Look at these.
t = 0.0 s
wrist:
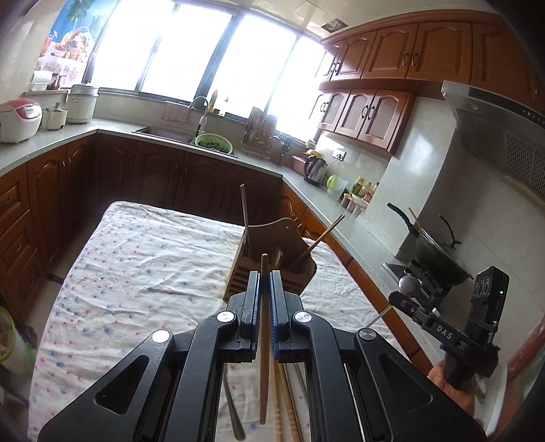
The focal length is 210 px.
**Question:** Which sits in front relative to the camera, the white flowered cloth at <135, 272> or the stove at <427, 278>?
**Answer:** the white flowered cloth

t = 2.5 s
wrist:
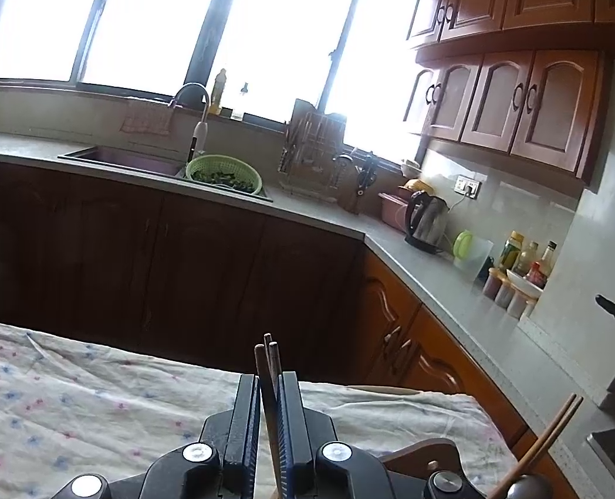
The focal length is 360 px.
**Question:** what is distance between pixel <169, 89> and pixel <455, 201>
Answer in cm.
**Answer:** 155.6 cm

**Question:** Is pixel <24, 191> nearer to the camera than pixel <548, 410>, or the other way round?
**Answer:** pixel <548, 410>

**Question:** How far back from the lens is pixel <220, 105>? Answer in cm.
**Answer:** 159.8 cm

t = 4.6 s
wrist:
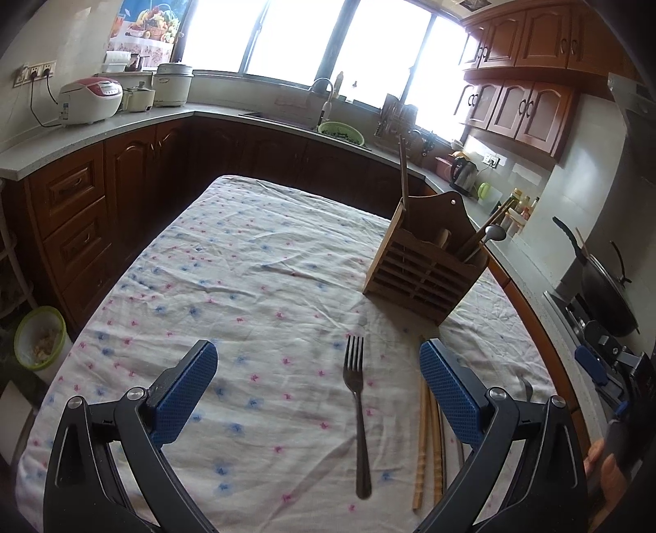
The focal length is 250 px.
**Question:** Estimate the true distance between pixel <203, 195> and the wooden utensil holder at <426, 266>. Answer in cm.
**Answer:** 43.4 cm

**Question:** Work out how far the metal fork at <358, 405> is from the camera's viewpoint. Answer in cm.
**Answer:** 22.7 cm

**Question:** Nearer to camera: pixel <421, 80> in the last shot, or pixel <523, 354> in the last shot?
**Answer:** pixel <523, 354> in the last shot

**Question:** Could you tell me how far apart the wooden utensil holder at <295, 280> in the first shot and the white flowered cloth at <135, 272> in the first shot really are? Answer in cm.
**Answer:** 31.9 cm

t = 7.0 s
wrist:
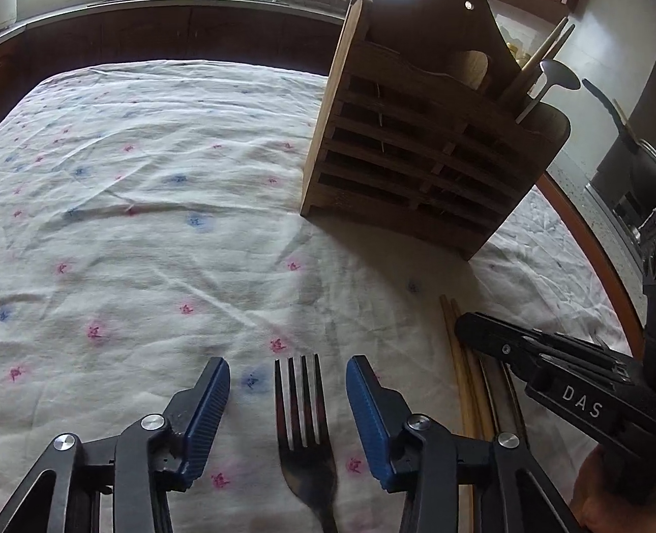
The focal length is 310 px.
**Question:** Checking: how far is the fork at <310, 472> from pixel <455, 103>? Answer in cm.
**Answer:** 18.8 cm

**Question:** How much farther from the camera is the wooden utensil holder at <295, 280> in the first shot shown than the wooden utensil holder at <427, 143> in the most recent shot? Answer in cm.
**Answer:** 22.0 cm

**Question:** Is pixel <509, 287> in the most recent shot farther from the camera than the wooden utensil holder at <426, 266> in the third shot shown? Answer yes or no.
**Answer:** no

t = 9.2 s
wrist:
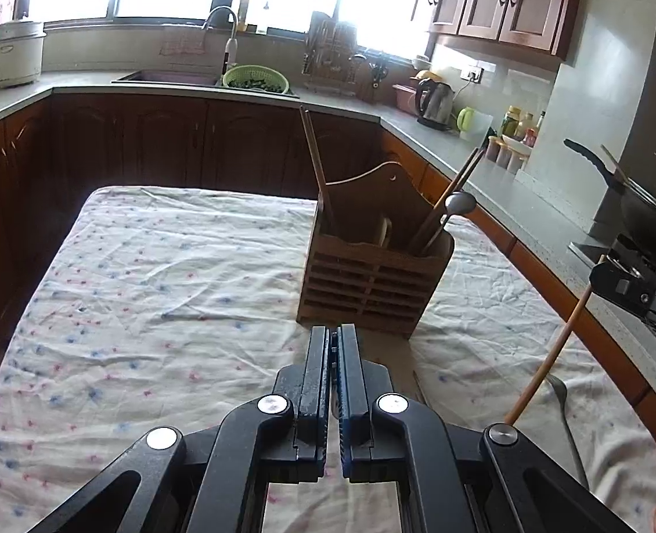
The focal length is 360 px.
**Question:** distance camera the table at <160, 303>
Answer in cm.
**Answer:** 37.5 cm

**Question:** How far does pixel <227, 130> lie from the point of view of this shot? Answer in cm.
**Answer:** 132.8 cm

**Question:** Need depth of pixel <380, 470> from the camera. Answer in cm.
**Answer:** 7.0 cm

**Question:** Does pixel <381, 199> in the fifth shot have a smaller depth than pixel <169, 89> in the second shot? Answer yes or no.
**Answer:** yes

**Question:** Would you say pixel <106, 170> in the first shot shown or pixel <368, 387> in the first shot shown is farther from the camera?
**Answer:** pixel <106, 170> in the first shot shown

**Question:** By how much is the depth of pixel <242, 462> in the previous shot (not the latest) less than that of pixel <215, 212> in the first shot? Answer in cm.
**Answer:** 146.3 cm

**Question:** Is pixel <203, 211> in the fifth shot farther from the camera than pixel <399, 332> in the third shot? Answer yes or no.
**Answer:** yes

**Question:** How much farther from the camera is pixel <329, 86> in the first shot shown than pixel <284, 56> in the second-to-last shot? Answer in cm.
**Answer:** 50.4 cm

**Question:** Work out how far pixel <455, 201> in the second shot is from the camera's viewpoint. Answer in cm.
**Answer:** 170.2 cm

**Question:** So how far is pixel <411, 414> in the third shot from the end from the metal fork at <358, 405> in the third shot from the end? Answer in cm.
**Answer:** 6.5 cm

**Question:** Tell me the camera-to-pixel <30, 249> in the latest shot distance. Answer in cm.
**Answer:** 108.6 cm

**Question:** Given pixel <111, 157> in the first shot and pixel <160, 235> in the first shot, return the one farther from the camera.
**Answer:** pixel <111, 157> in the first shot

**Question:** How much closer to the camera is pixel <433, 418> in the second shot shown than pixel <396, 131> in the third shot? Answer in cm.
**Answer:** 105.1 cm

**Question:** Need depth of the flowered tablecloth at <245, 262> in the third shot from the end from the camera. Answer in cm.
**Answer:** 34.7 cm

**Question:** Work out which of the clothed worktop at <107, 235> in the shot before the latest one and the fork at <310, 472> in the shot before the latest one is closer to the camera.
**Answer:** the fork

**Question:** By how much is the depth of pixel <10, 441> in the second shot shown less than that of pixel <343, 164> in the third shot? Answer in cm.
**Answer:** 113.0 cm

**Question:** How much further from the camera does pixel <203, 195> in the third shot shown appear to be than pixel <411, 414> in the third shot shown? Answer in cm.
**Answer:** 23.8 cm

